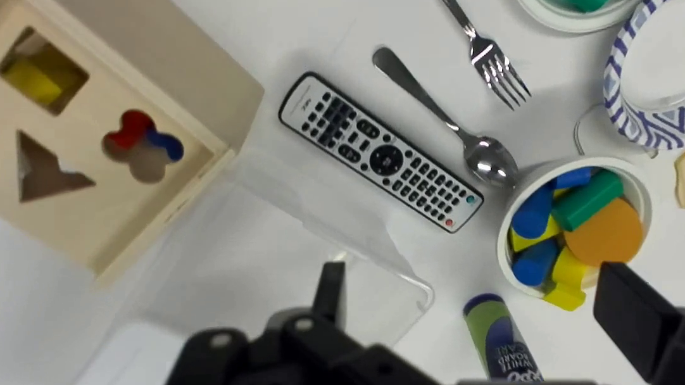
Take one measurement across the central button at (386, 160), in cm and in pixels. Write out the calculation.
True size: about 3.1 cm
Opposite edges: (370, 160), (403, 160)
Apparent size = 403 - 370 = 33 px
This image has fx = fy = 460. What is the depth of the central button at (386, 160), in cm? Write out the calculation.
Distance = focal length * true size / apparent size = 460 * 3.1 / 33 = 43.2 cm
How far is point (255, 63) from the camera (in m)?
0.384
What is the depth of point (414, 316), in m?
0.394
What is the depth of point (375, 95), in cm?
40.8
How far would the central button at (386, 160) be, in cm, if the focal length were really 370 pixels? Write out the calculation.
Distance = focal length * true size / apparent size = 370 * 3.1 / 33 = 34.8 cm
